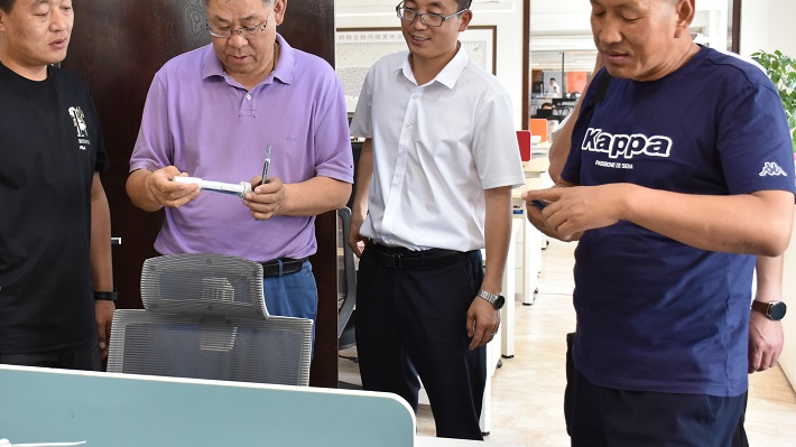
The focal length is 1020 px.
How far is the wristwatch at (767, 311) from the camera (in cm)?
250.0
